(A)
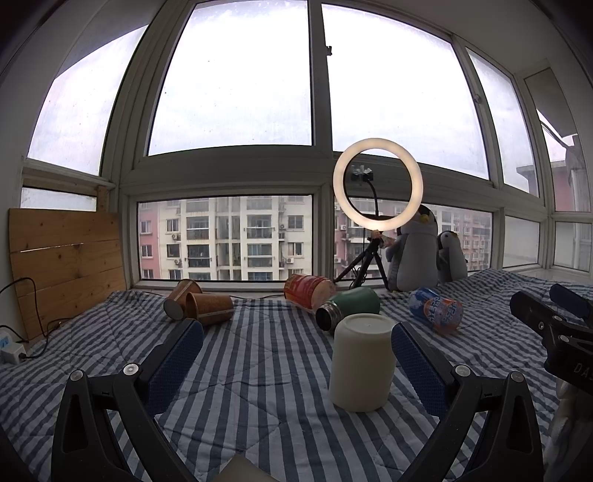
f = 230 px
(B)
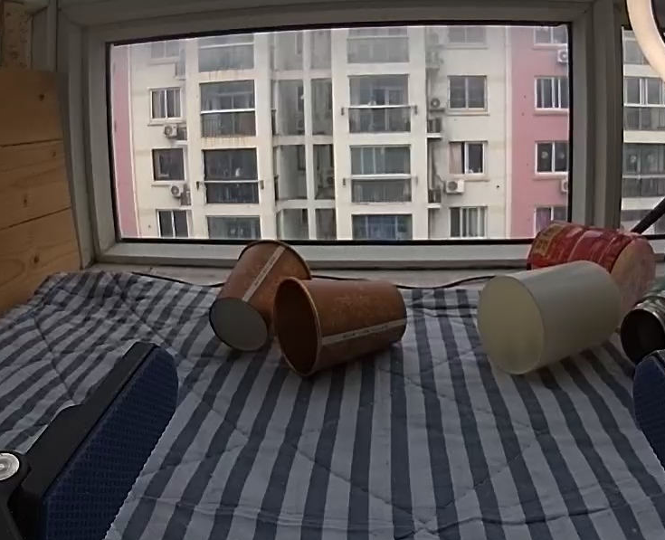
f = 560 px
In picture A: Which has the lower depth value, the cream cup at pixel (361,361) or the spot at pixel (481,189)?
Out of the cream cup at pixel (361,361) and the spot at pixel (481,189), closest to the camera is the cream cup at pixel (361,361).

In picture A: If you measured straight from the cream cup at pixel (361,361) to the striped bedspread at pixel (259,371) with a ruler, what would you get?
The Euclidean distance from the cream cup at pixel (361,361) to the striped bedspread at pixel (259,371) measures 153 millimeters.

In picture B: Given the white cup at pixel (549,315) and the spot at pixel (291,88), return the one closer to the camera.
From the camera's viewpoint, the closer of the white cup at pixel (549,315) and the spot at pixel (291,88) is the white cup at pixel (549,315).

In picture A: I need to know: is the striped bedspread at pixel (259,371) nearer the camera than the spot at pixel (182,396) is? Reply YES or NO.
NO

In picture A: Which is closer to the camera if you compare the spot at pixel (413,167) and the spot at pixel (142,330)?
Of the spot at pixel (413,167) and the spot at pixel (142,330), the one in front from the camera's view is the spot at pixel (142,330).

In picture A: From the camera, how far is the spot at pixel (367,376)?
The spot at pixel (367,376) lies at roughly 197 millimeters from the camera.

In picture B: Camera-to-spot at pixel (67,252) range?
From the lens, the spot at pixel (67,252) is about 694 millimeters away.

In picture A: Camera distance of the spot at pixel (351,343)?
By my estimate, the spot at pixel (351,343) is 205 millimeters from the camera.

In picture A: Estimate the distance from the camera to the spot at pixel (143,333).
The distance from the camera to the spot at pixel (143,333) is 341 millimeters.

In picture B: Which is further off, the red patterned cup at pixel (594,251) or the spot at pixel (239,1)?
Comparing the spot at pixel (239,1) and the red patterned cup at pixel (594,251), the more distant object is the spot at pixel (239,1).

